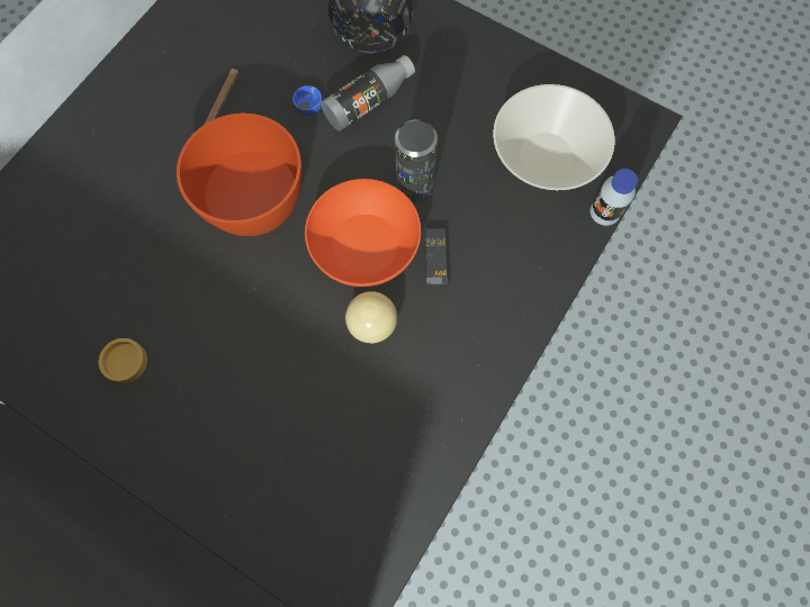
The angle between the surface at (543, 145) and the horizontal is 0°.
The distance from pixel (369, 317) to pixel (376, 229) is 15.7 cm.
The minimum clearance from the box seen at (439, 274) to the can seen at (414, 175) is 4.5 cm.
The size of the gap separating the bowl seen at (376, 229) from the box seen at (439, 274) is 2.1 cm.
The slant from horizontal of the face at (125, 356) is 0°.
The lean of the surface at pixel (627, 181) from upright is 89°.
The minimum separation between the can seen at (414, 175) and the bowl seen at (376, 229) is 1.2 cm.
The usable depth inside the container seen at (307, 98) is 1.3 cm.
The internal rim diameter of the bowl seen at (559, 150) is 16.0 cm.
